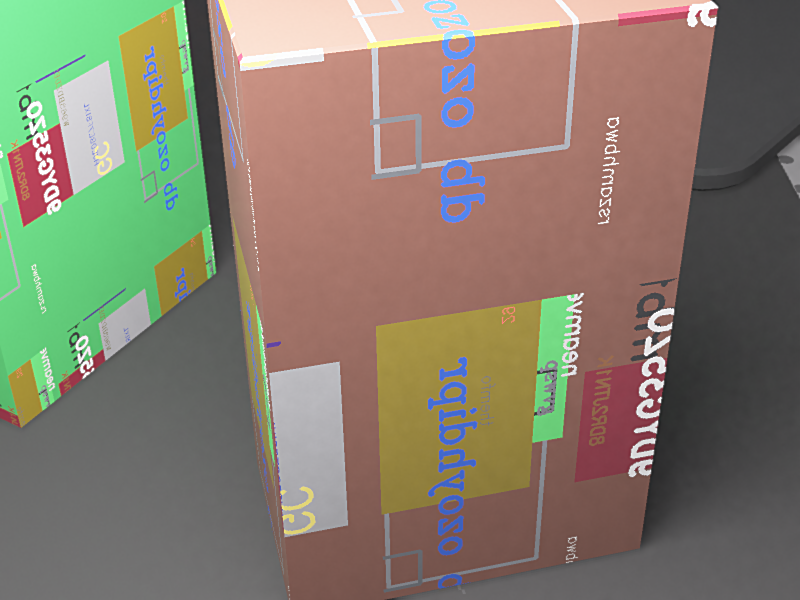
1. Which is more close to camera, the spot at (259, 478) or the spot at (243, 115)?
The spot at (243, 115)
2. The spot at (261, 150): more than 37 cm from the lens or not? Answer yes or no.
No
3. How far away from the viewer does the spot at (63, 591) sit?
33.6 cm
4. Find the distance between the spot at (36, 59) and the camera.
34.7 cm
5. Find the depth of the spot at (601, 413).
31.1 cm
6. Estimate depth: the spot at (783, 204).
48.8 cm
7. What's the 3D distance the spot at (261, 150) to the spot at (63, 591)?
15.3 cm
